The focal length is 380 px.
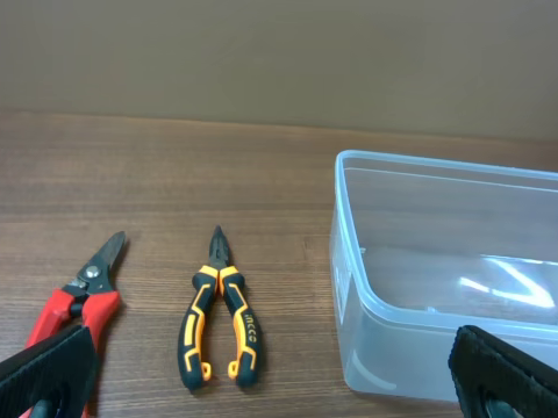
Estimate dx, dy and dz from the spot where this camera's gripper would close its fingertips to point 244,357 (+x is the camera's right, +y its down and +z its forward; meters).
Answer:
(-0.021, 0.064, 0.153)

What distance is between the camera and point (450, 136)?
2.161 ft

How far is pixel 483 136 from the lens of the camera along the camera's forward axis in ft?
2.21

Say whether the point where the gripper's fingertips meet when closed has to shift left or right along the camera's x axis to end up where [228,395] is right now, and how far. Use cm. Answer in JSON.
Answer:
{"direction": "left", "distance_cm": 3.2}

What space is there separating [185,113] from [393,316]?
1.647 feet

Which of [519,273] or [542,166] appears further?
[542,166]

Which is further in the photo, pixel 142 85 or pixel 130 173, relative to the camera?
pixel 142 85

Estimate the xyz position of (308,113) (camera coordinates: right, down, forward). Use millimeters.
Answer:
(48, -156, 617)

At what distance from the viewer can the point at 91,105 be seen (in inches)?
22.76

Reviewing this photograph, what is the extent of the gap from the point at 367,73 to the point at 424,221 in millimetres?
324

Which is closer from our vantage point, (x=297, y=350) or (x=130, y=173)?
(x=297, y=350)

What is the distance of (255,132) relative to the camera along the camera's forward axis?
585mm

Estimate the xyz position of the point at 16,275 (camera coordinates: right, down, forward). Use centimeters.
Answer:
(-21.7, 5.5, 30.9)

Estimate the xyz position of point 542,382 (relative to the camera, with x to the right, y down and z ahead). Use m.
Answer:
(0.046, 0.030, 0.065)

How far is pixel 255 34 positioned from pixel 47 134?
323 millimetres

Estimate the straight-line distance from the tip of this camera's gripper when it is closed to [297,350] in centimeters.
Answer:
19.8

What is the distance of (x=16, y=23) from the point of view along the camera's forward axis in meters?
0.50

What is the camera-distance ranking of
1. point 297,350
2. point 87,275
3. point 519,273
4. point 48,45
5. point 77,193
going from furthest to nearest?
point 48,45
point 77,193
point 519,273
point 87,275
point 297,350

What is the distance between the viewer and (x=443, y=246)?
0.37 meters

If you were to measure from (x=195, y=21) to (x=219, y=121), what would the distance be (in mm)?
149

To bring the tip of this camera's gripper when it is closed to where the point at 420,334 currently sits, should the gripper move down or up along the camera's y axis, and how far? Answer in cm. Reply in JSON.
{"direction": "down", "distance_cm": 2.9}

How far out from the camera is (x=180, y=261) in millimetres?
342

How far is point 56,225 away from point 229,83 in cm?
33.0

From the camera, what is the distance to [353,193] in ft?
1.11

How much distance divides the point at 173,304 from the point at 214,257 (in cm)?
5.4

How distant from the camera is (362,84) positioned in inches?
23.51

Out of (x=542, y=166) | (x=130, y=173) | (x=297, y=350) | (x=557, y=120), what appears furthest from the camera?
(x=557, y=120)
